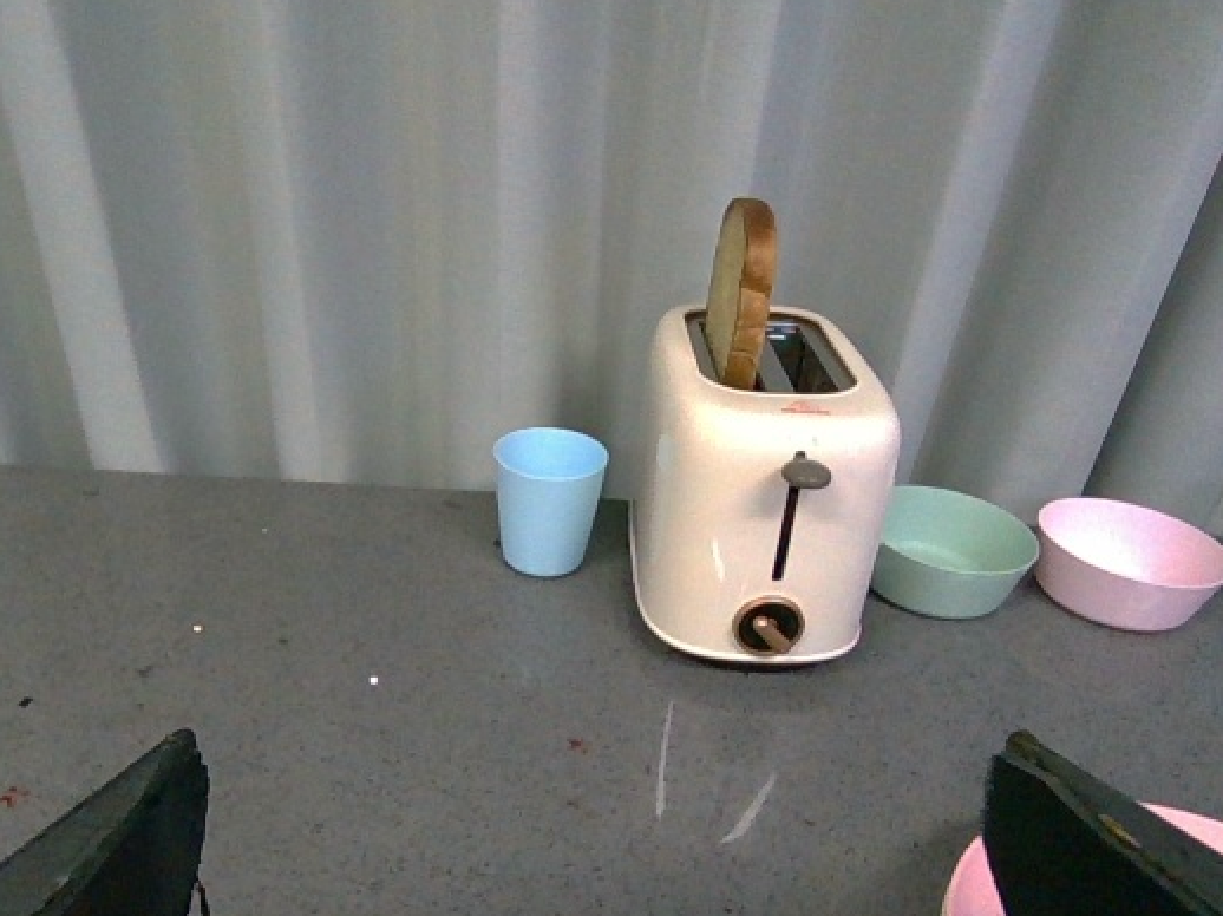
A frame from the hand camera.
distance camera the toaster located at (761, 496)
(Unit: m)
Approximately 0.508 m.
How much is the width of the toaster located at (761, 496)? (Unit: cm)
It's about 14.5 cm across.
